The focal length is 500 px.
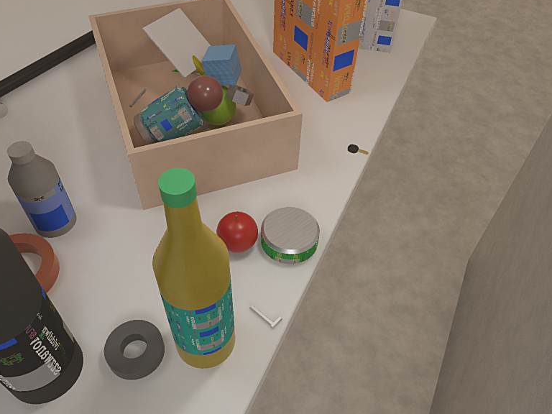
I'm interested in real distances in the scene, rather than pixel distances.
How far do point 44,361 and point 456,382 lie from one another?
97.3cm

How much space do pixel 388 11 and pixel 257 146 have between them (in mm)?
456

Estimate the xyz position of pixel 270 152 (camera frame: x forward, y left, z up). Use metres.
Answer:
(0.792, 0.008, 0.085)

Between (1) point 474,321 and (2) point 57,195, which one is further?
(1) point 474,321

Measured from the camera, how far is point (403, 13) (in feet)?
3.873

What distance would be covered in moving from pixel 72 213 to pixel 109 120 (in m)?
0.233

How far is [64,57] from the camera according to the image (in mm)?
1008

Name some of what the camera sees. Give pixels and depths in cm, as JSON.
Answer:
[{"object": "hex key", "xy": [265, 318], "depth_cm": 66.3}, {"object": "nut", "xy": [239, 95], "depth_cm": 83.2}, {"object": "bottle", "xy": [39, 191], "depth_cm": 67.1}]

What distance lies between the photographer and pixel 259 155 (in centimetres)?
78.7

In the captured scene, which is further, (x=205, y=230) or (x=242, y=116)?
(x=242, y=116)

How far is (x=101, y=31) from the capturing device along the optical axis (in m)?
0.932

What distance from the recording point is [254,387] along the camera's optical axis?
61.1 cm

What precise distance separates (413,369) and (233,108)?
100.0 cm

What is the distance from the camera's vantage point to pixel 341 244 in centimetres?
175.0

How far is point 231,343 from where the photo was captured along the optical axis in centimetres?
62.4

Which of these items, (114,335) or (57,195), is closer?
(114,335)

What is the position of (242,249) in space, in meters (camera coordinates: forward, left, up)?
(0.709, 0.047, -0.060)

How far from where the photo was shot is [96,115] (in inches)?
36.21
